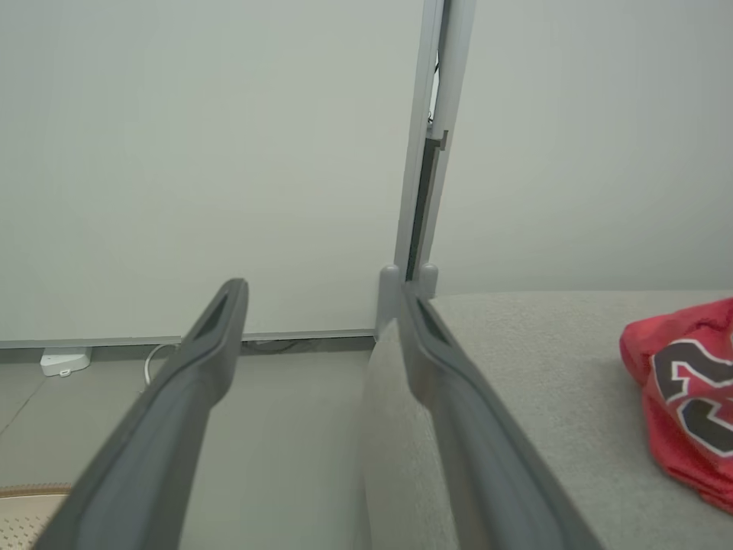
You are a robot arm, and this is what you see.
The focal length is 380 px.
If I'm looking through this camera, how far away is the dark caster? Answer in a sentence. I can't see the dark caster here.
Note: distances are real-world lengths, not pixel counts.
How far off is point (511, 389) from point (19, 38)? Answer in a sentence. The actual distance between point (19, 38) and point (511, 389) is close to 77.0 centimetres.
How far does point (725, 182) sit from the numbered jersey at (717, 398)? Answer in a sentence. In the real scene, the numbered jersey at (717, 398) and point (725, 182) are separated by 77.8 centimetres, point to point.
